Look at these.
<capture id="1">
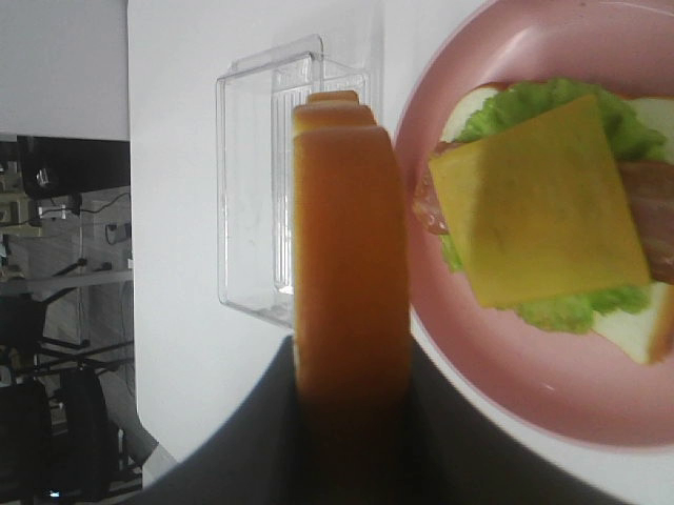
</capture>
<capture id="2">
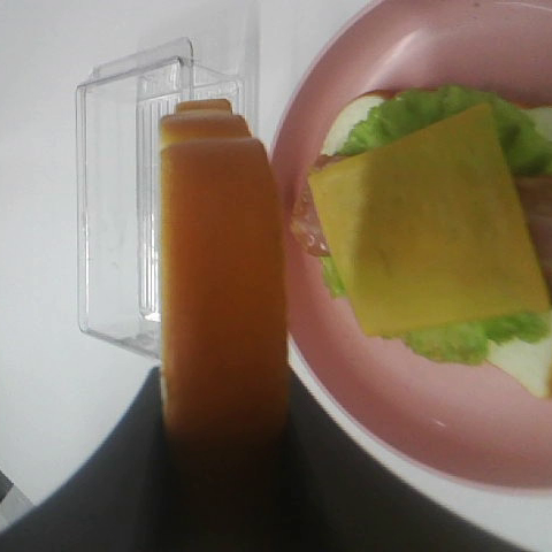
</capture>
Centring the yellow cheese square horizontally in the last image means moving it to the left.
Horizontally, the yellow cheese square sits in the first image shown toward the right.
